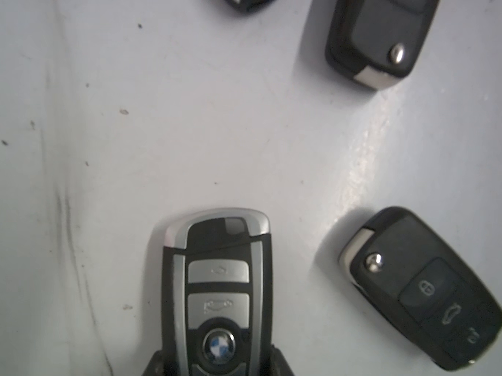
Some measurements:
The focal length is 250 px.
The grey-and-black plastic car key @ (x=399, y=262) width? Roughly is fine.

Around 3 centimeters across.

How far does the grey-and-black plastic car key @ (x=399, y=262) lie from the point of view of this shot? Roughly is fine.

Roughly 9 centimeters from the viewpoint.

